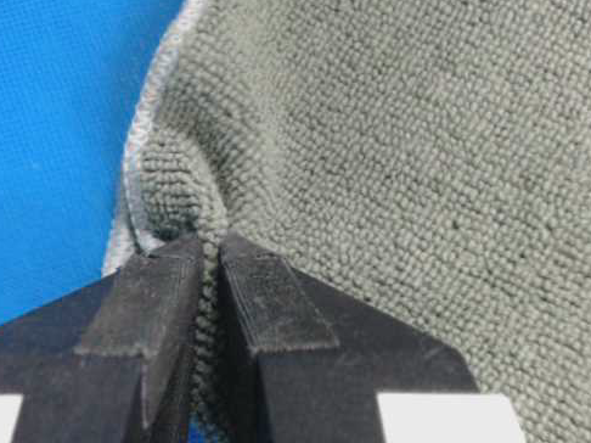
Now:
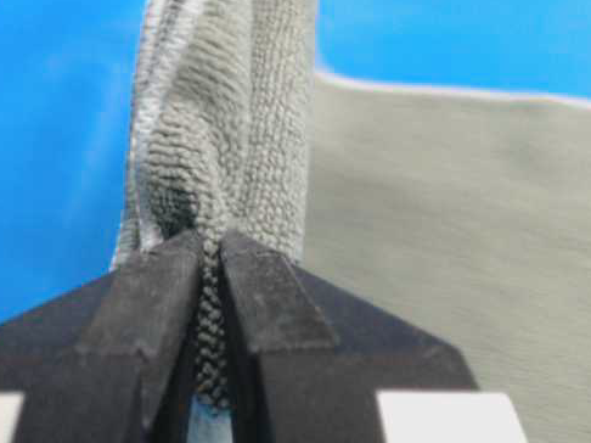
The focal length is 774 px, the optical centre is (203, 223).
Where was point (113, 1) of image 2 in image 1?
out of view
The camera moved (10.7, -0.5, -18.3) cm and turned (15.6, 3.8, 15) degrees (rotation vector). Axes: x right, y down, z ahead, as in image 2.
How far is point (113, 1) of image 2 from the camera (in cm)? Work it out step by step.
In image 1: out of view, so can't triangulate
Depth ≈ 43.1 cm
